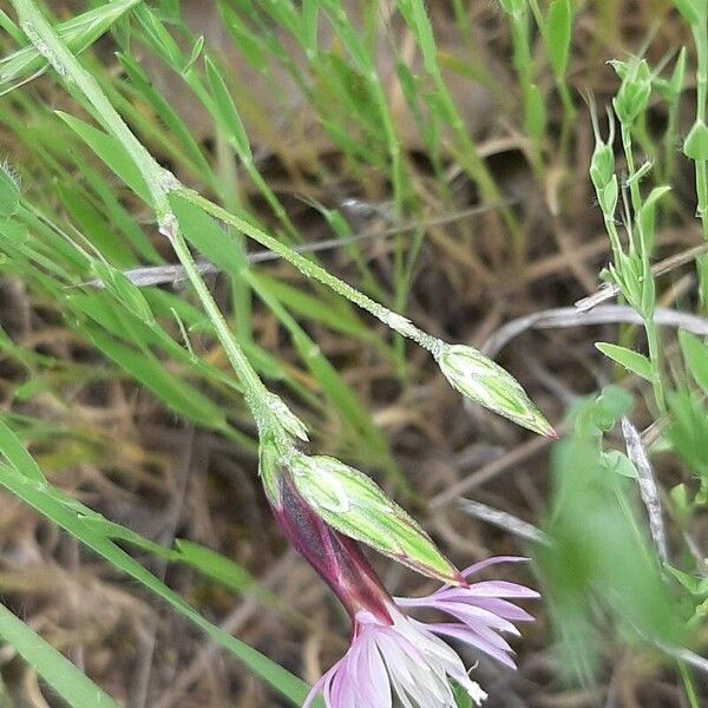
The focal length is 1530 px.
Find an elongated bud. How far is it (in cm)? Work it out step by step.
Location: (368, 515)
Edge pixels: (292, 459), (463, 584)
Apparent span = sqrt((463 - 292)**2 + (584 - 459)**2) = 212 px
Real span ~ 1.5 cm
Distance from the camera = focal length * real span / apparent span = 1530 * 1.5 / 212 = 10.8 cm
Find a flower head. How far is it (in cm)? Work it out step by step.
Location: (389, 624)
Edge pixels: (271, 502), (484, 693)
Apparent span = sqrt((484 - 271)**2 + (693 - 502)**2) = 286 px
Real span ~ 2.3 cm
Distance from the camera = focal length * real span / apparent span = 1530 * 2.3 / 286 = 12.3 cm
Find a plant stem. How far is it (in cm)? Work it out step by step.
Location: (316, 273)
Edge pixels: (182, 188), (439, 348)
Apparent span = sqrt((439 - 182)**2 + (348 - 188)**2) = 303 px
Real span ~ 2.3 cm
Distance from the camera = focal length * real span / apparent span = 1530 * 2.3 / 303 = 11.6 cm
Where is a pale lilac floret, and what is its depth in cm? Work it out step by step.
Location: (478, 610)
Edge pixels: (397, 604), (532, 617)
Apparent span = sqrt((532 - 397)**2 + (617 - 604)**2) = 136 px
Real span ~ 1.1 cm
Distance from the camera = focal length * real span / apparent span = 1530 * 1.1 / 136 = 12.4 cm
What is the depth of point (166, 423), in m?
0.19
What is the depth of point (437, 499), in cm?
17.9
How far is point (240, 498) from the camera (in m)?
0.19
